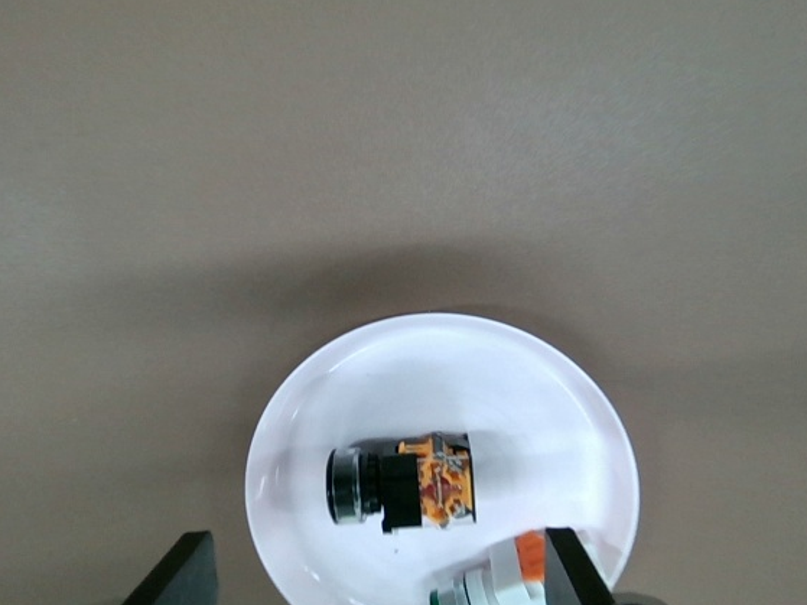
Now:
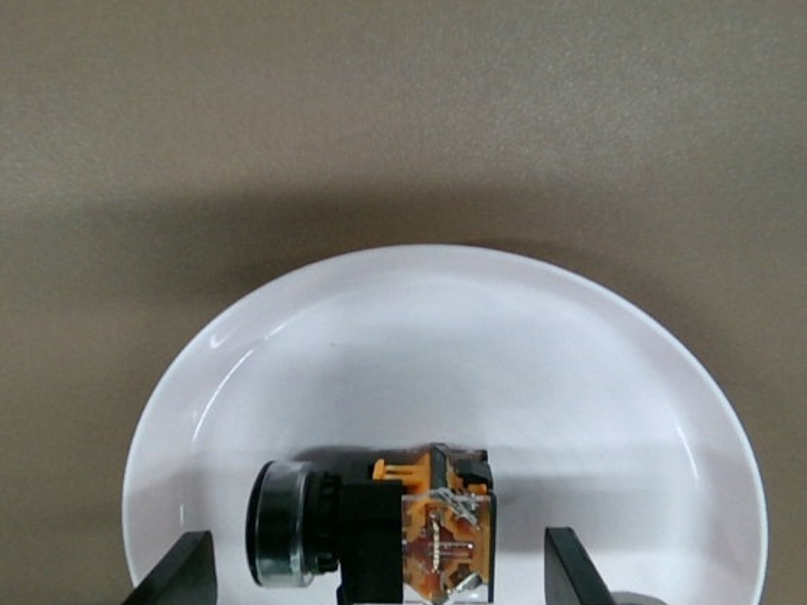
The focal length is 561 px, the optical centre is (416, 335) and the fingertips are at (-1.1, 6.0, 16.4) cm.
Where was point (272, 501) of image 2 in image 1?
[340, 471]
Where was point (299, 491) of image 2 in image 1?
[355, 465]
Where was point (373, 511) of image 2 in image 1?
[400, 471]
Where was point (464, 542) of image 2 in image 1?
[455, 485]
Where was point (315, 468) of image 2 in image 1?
[362, 452]
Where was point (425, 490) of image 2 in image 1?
[430, 455]
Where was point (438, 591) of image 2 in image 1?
[442, 517]
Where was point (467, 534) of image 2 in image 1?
[456, 480]
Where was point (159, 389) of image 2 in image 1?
[268, 407]
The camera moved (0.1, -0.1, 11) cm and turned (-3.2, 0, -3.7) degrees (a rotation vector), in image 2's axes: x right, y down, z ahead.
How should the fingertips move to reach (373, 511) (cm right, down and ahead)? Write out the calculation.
Same point in image 1: (400, 471)
Lens distortion: small
Corrected for the turn = (400, 471) rotated by (3.2, 0, 3.7) degrees = (393, 437)
Disparity in y = 437 - 511 = -74 px
Pixels from centre = 437 - 335 = 102 px
Depth = (focal length * move down - pixels from centre * move ahead) / disparity = (561 * (-0.1) - 102 * 11) / (-74) = (-56.1 - 1122) / (-74) = -1178.1 / (-74) = 15.9 cm
Right of the camera = (x - centre x) * depth / focal length = (373 - 416) * 15.9 / 561 = -1.2 cm
Down from the camera = (y - centre y) * depth / focal length = (511 - 335) * 15.9 / 561 = 5.0 cm
From the fingertips = (right, down, depth) - fingertips = (-1.2, 5.0, 15.9) - (-1.1, 6.0, 16.4) = (-0.1, -1.0, -0.5) cm
Between the fingers? maybe
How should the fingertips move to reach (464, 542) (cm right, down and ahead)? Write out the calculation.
Same point in image 1: (455, 485)
Lens distortion: small
Corrected for the turn = (455, 485) rotated by (3.2, 0, 3.7) degrees = (446, 454)
Disparity in y = 454 - 542 = -88 px
Pixels from centre = 454 - 335 = 119 px
Depth = (focal length * move down - pixels from centre * move ahead) / disparity = (561 * (-0.1) - 119 * 11) / (-88) = (-56.1 - 1309) / (-88) = -1365.1 / (-88) = 15.5 cm
Right of the camera = (x - centre x) * depth / focal length = (464 - 416) * 15.5 / 561 = 1.3 cm
Down from the camera = (y - centre y) * depth / focal length = (542 - 335) * 15.5 / 561 = 5.7 cm
From the fingertips = (right, down, depth) - fingertips = (1.3, 5.7, 15.5) - (-1.1, 6.0, 16.4) = (2.4, -0.3, -0.9) cm
Between the fingers? maybe
